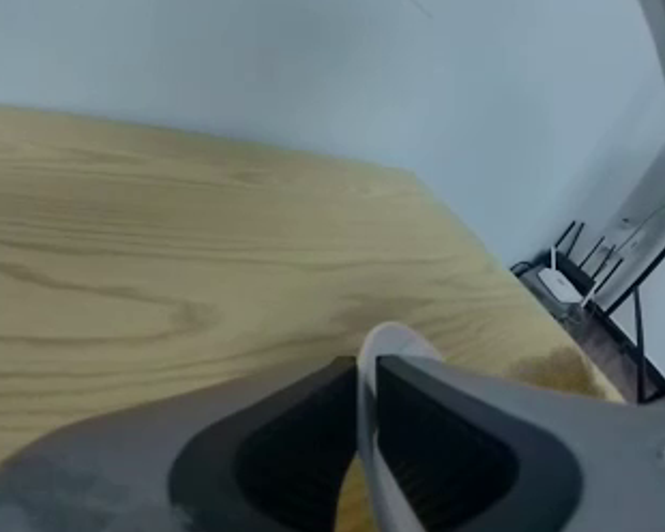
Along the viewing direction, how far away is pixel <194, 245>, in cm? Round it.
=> Approximately 22 cm
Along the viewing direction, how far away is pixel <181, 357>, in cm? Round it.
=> Approximately 17 cm
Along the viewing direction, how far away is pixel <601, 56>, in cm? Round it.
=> Approximately 50 cm
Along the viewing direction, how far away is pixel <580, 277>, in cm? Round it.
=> Approximately 104 cm
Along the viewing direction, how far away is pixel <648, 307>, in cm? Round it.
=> Approximately 131 cm
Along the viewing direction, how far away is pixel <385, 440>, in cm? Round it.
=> Approximately 11 cm
